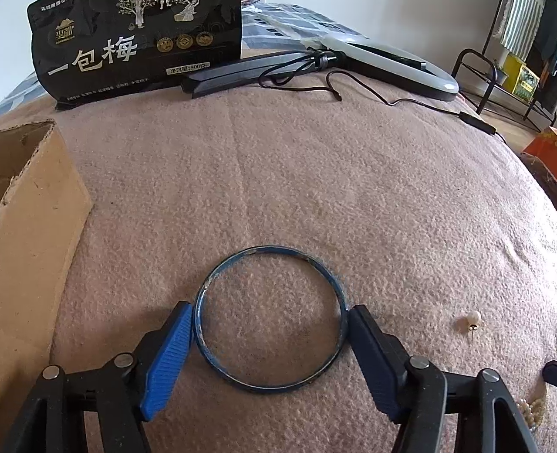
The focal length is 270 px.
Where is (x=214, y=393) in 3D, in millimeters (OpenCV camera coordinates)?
(-25, 66, 90)

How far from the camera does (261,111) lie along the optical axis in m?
0.218

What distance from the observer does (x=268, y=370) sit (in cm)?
9.9

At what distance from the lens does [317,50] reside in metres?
0.294

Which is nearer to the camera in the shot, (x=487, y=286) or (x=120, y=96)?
(x=487, y=286)

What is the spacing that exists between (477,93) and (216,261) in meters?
2.429

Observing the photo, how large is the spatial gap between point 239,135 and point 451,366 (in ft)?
0.663

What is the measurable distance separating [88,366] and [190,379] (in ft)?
0.163

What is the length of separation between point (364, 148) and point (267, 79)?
5.42 inches

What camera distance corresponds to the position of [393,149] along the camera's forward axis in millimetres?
206

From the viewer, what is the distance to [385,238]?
0.146m

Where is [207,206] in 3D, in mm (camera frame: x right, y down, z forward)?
(-40, -12, 147)

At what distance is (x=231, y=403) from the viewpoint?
0.088 m

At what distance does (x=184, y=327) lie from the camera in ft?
0.320

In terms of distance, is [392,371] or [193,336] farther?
[193,336]

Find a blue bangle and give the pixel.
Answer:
(233,377)

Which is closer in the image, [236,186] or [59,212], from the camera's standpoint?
[59,212]

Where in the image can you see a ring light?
(390,61)

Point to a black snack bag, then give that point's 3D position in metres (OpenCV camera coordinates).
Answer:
[137,37], at (-0.136, -0.189, 0.189)

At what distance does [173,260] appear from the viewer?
0.124 meters

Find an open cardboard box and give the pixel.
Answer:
(20, 243)
